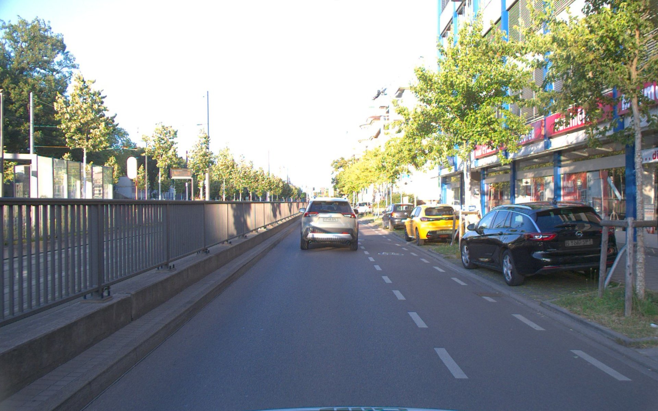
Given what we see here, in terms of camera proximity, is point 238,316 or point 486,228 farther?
point 486,228

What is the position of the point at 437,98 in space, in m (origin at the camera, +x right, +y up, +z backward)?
(3.02, 2.90, -16.21)

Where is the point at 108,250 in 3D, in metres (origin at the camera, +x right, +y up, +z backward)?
(-2.43, -0.50, -5.94)

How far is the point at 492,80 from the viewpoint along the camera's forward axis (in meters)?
15.5

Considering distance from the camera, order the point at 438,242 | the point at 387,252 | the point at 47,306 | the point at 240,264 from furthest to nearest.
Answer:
the point at 438,242 > the point at 387,252 > the point at 240,264 > the point at 47,306

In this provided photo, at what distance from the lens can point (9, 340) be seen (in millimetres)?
4112

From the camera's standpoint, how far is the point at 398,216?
30.2m

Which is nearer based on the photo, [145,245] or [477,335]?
[477,335]

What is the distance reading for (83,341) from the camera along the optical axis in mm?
4857

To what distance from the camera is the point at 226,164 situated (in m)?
50.7

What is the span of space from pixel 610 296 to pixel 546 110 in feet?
8.73

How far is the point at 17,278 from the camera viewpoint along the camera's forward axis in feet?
13.8

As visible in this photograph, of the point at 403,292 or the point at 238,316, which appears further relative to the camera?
the point at 403,292

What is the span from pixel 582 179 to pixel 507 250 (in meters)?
9.83

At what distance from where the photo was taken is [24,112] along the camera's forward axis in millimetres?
63480

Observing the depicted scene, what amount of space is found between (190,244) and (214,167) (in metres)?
42.1

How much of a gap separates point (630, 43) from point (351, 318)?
507 cm

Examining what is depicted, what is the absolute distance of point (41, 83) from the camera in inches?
2522

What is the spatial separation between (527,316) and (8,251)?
641 centimetres

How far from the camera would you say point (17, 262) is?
4190 mm

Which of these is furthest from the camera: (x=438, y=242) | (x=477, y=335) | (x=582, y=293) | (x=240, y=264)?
(x=438, y=242)

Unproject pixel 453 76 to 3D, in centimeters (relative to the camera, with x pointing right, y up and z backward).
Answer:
(341, 343, -1585)

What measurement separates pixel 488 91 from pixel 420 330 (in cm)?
1081
